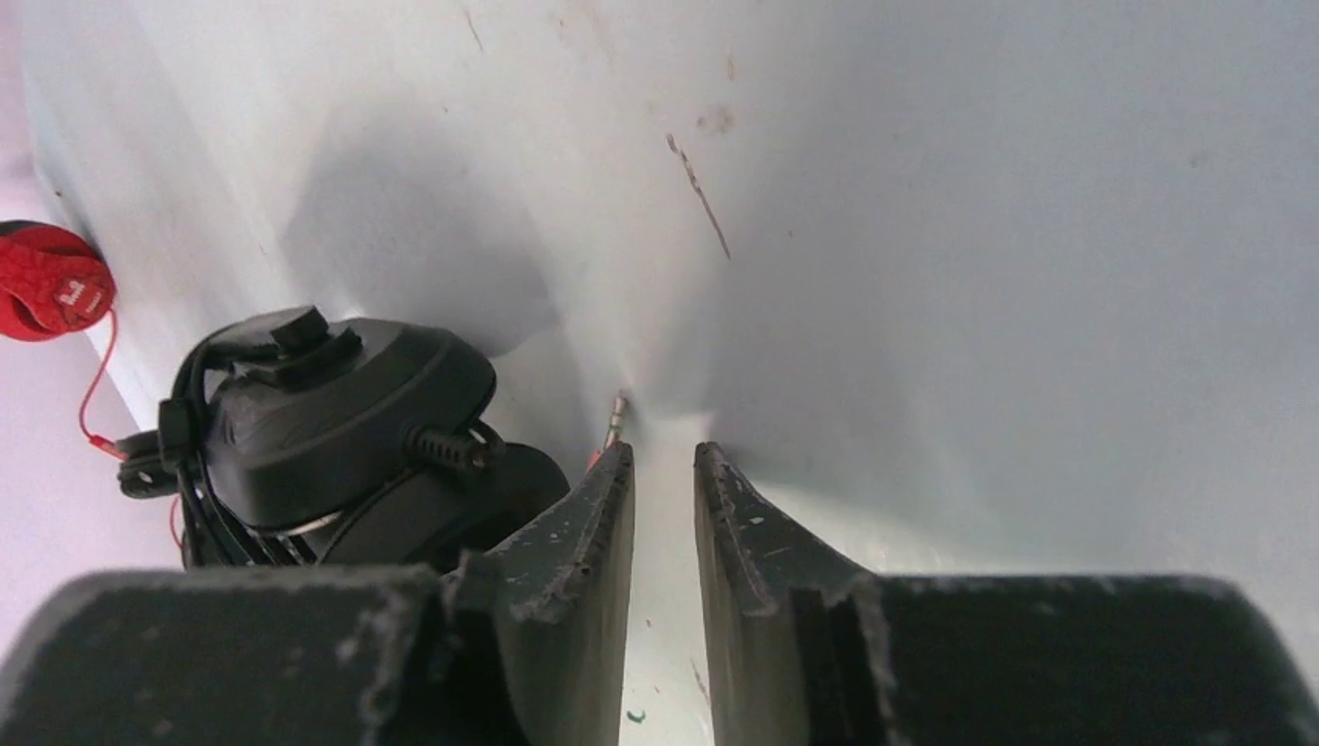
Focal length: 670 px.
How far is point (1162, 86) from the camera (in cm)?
7.7
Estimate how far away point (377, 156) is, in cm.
19.5
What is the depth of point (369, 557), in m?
0.143
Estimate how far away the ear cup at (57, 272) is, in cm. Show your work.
Real size ≈ 7.9 cm
Edge pixels: (57, 227), (57, 334)
Apparent size = 334 - 227 = 107 px
Distance = focal length * real size / apparent size = 670 * 7.9 / 107 = 49.5 cm
